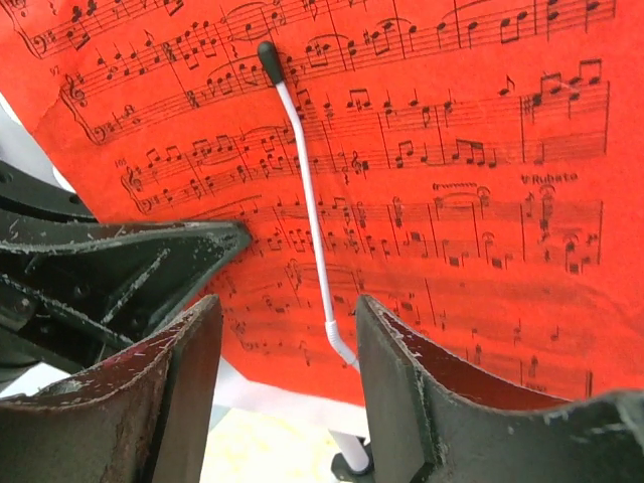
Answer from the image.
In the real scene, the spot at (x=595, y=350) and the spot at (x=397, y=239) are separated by 3.3 inches, point to point.
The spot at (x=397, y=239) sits 6.6 inches from the camera.
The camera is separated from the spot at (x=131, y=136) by 6.5 inches.
